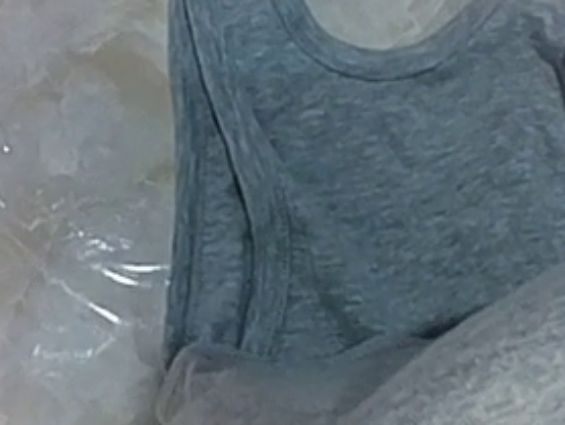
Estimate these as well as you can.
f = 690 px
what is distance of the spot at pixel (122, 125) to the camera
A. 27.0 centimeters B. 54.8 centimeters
A
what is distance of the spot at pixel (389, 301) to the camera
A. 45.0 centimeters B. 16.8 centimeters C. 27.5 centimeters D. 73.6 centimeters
C
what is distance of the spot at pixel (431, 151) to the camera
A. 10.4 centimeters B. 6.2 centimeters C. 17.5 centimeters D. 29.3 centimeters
D
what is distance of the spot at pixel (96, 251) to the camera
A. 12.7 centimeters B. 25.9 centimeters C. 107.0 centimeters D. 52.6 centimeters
B
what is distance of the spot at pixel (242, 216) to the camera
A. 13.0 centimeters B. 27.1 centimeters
B
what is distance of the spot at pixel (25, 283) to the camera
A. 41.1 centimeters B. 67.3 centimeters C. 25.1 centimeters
C
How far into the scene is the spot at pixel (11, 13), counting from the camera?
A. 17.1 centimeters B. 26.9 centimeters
B
